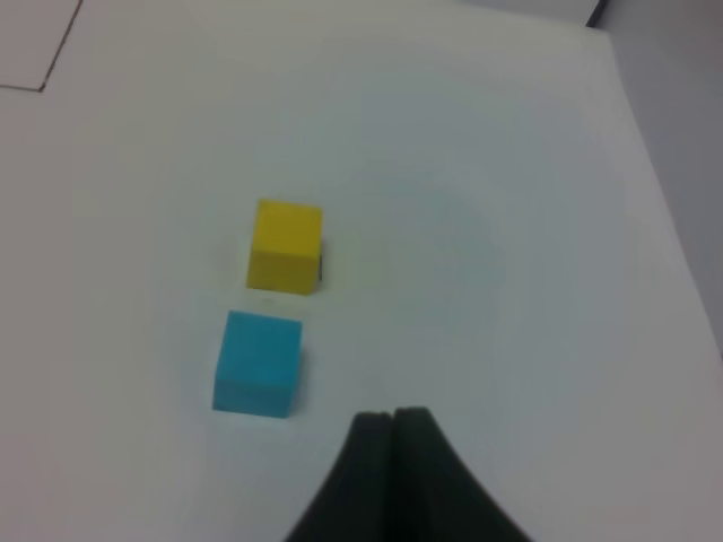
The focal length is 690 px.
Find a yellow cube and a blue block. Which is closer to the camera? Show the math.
Yellow cube: at (287, 230), depth ≈ 40.4 cm
Blue block: at (257, 372), depth ≈ 34.9 cm
Comparison: 34.9 < 40.4
Closer: blue block
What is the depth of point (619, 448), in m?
0.414
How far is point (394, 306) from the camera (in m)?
0.439
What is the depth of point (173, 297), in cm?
40.5
